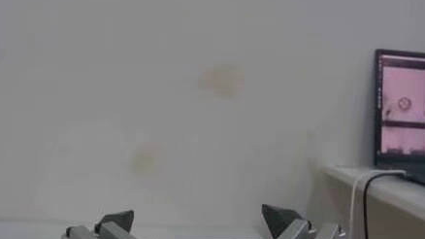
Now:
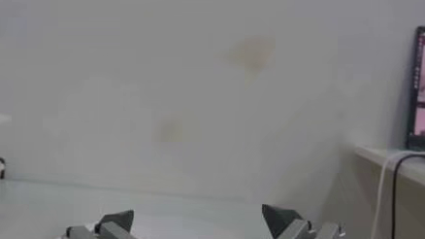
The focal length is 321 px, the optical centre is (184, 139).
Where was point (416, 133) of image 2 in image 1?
[383, 151]
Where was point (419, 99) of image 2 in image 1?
[383, 118]
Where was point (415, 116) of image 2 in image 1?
[381, 134]
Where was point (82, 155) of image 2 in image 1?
[53, 189]
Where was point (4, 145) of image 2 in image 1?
out of view
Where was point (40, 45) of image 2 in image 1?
[5, 78]
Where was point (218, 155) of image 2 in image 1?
[193, 182]
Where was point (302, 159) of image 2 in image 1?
[276, 182]
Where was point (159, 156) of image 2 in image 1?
[133, 186]
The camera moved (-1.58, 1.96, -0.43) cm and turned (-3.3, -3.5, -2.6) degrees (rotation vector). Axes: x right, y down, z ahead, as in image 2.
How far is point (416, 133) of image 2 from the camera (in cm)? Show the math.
Match in image 1: (383, 151)
Lens distortion: small
Without the rotation = (383, 151) rotated by (3.3, 3.5, 2.6) degrees = (411, 142)
Disparity in y = 142 - 133 = 9 px, too small to triangulate
Depth by eye ≈ 66.6 cm
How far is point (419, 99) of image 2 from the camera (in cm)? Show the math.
Match in image 1: (383, 118)
Lens distortion: small
Without the rotation = (383, 118) rotated by (3.3, 3.5, 2.6) degrees = (414, 108)
Disparity in y = 108 - 99 = 9 px, too small to triangulate
Depth by eye ≈ 67.1 cm
